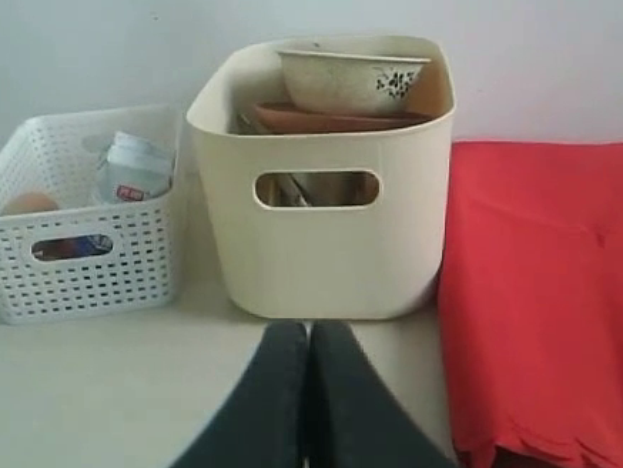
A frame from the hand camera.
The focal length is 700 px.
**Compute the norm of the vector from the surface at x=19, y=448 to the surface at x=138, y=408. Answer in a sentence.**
As the crow flies, the surface at x=19, y=448 to the surface at x=138, y=408 is 2.7 in.

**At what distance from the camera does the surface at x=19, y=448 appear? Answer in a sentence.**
The surface at x=19, y=448 sits 16.4 in from the camera.

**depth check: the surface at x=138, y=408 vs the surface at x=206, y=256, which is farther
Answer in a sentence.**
Of the surface at x=138, y=408 and the surface at x=206, y=256, the one farther from the camera is the surface at x=206, y=256.

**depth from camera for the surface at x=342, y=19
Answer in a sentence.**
The camera is separated from the surface at x=342, y=19 by 25.2 in.

